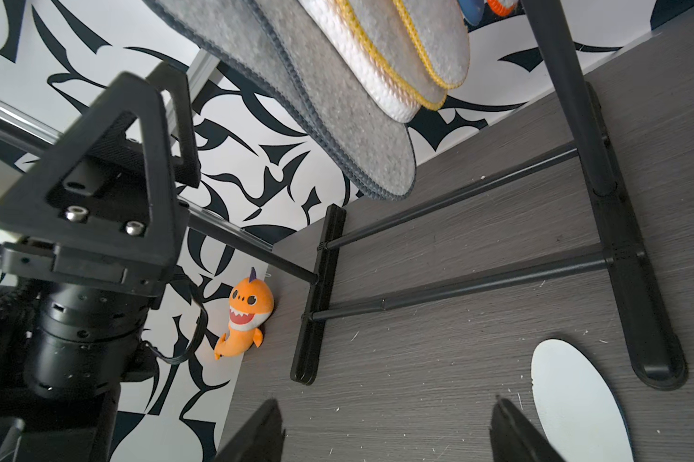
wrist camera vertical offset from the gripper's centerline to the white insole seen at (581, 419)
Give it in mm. 204 millimeters down in the tool frame.
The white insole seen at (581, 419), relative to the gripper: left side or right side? Hmm, right.
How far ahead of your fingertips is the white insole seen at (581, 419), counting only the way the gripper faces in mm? That'd be 141 millimeters.
